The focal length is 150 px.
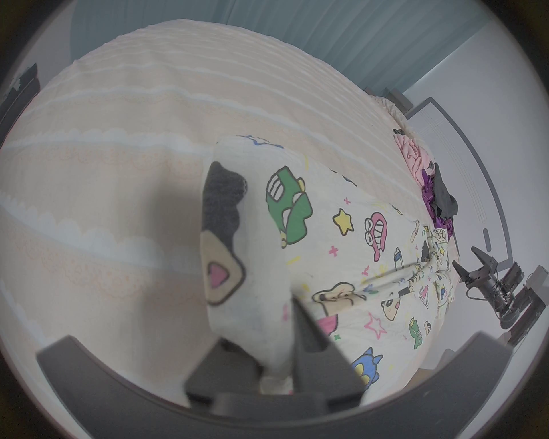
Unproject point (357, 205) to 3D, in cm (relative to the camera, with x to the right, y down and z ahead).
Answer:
(9.8, -1.6, 16.0)

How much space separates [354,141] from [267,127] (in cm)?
17.6

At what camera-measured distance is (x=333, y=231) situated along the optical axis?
0.141 meters

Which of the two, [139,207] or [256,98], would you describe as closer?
[139,207]

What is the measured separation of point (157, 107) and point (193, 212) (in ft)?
0.367

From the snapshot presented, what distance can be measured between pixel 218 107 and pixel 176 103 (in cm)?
4.1

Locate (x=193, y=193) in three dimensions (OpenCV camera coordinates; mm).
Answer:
(-49, -16, 83)

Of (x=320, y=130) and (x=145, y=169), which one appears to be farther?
(x=320, y=130)

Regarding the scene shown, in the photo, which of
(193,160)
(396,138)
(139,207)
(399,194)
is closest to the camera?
(139,207)

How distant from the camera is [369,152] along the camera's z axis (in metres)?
0.233

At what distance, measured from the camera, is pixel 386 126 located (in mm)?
499

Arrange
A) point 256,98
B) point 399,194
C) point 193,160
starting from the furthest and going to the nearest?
point 399,194 > point 256,98 > point 193,160

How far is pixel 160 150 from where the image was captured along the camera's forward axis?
8.2cm

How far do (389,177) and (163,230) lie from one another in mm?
340

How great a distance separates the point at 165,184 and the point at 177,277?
55 mm

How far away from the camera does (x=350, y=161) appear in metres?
0.181

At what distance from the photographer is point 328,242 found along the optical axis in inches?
5.52

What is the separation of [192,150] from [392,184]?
31.5 centimetres

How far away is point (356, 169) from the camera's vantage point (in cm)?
18.0

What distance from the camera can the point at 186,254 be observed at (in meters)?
0.071

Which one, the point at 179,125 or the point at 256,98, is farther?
the point at 256,98

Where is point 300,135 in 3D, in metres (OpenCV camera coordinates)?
(0.030, -0.094, 0.151)

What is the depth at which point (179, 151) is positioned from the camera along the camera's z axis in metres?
0.087
